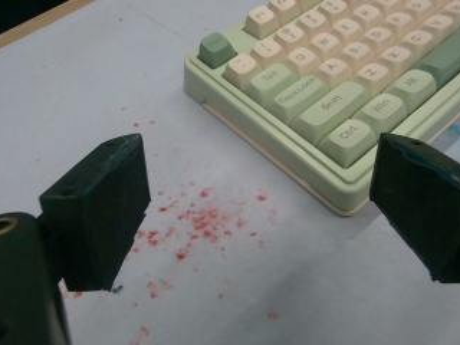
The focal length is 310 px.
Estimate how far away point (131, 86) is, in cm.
24.5
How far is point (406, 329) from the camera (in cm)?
12.0
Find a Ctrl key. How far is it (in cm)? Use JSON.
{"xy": [348, 141], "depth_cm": 14.1}
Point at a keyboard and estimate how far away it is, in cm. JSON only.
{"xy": [332, 72], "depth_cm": 16.7}
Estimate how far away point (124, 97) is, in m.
0.239
